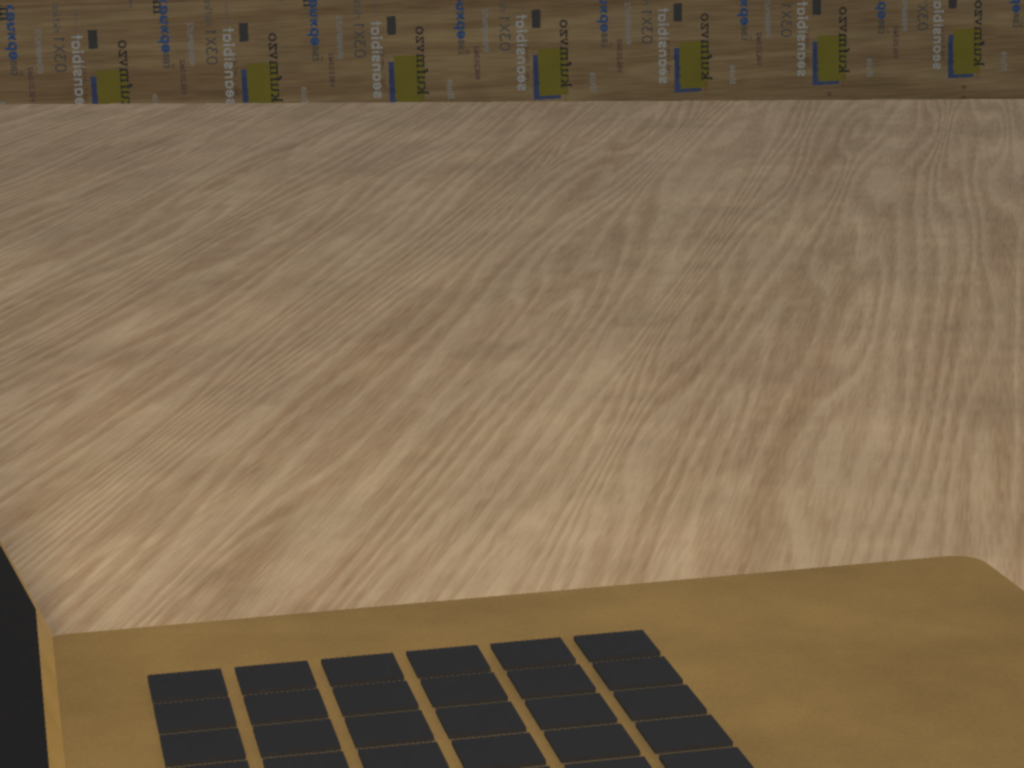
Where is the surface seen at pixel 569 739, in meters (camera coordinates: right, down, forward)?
(0.012, 0.071, 0.524)

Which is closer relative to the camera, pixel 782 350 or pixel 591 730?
pixel 591 730

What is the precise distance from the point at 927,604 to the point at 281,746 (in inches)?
6.49

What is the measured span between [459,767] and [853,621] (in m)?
0.122

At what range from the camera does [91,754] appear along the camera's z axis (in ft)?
1.727

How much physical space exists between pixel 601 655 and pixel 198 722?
91 millimetres

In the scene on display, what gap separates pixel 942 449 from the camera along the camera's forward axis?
790 millimetres

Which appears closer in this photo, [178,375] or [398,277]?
[178,375]

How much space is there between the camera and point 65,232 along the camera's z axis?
4.017 feet

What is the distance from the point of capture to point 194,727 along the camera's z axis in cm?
53.8

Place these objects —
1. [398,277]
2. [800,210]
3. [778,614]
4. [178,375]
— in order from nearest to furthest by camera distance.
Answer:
1. [778,614]
2. [178,375]
3. [398,277]
4. [800,210]

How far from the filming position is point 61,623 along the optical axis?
2.128 feet

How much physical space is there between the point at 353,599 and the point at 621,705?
0.437ft

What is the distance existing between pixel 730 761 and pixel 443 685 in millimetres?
75

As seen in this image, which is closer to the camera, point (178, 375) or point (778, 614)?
point (778, 614)

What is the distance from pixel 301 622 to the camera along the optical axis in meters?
0.605

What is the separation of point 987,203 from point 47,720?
78.7cm

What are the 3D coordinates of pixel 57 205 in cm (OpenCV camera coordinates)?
(-22.6, -8.9, 130.5)

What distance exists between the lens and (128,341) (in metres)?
0.978

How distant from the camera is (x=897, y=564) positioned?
63.7 cm

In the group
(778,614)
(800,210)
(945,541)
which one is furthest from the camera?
(800,210)

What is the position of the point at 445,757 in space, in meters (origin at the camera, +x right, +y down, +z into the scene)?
(-0.013, 0.074, 0.519)

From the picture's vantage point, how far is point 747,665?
568 millimetres
